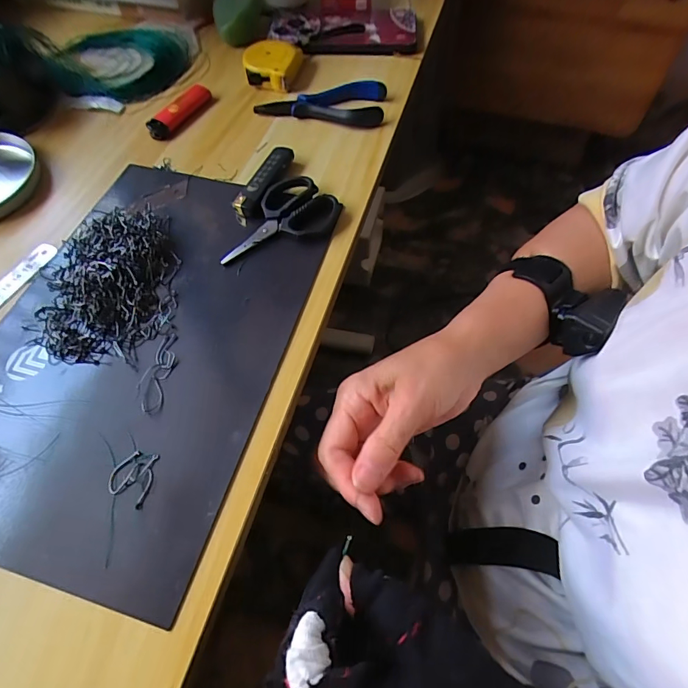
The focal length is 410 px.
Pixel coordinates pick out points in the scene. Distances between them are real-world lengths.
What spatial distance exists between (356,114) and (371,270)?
2.869 ft

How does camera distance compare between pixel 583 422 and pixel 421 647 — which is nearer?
pixel 421 647

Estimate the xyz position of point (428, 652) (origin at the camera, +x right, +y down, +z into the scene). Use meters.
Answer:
(0.041, 0.147, 0.196)

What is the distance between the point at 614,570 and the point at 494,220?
139.9 cm

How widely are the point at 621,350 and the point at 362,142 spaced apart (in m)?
0.278

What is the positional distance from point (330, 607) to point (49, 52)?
56.8 cm

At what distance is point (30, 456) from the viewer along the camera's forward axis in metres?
0.244

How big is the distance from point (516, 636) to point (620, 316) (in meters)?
0.284

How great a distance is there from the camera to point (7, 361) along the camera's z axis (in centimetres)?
27.4

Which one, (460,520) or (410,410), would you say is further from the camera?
(460,520)

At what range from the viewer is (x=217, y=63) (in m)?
0.449

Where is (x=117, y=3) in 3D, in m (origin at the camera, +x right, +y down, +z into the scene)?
(-0.266, -0.401, 0.484)

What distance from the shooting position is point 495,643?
14.96 inches

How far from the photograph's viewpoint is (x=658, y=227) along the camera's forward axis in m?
0.286

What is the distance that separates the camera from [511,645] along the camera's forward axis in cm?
36.4

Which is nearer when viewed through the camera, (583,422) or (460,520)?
(583,422)

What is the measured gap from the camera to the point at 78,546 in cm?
21.9

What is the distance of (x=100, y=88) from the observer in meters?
0.419

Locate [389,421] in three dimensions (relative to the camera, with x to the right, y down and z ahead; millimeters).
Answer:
(28, 48, 252)

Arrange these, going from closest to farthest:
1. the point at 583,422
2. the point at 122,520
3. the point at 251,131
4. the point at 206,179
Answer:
1. the point at 122,520
2. the point at 583,422
3. the point at 206,179
4. the point at 251,131

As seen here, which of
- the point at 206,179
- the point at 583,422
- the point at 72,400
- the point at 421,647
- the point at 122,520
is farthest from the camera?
the point at 206,179

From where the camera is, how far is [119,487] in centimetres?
23.2

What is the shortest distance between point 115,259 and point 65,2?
0.458m
